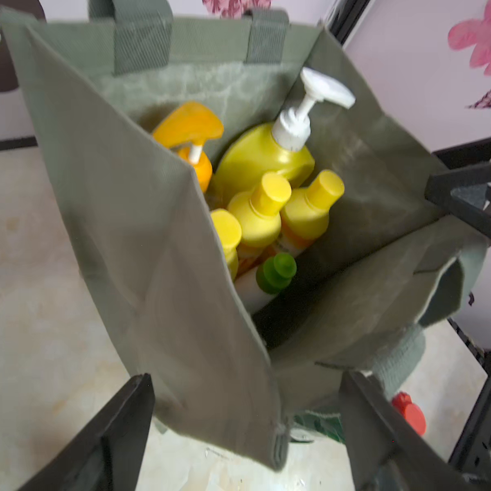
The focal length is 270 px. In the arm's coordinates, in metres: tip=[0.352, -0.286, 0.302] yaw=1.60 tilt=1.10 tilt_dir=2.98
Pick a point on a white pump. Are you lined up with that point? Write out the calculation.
White pump: pixel (291, 130)
Spot straight below the gripper: (157, 421)
Offset right in the image ≈ 0.063 m
Offset up in the image ≈ 0.212 m
Image right, in the arm's axes = (cos(yaw), sin(yaw)) = (cos(1.60), sin(1.60)) = (-0.029, 1.000)
Image up, in the arm's axes = (-sin(yaw), cos(yaw)) = (-1.000, -0.029)
Move = offset right × image right + offset up × image up = 0.063 × (-0.029, 1.000) + 0.212 × (-1.000, -0.029) = (-0.214, 0.057) m
Goal = tip + move = (0.352, -0.286) + (-0.214, 0.057) = (0.138, -0.229) m
Distance to move = √((-0.214)² + 0.057²) = 0.221 m
Lined up (within 0.02 m)? 0.221 ≥ 0.02, so no
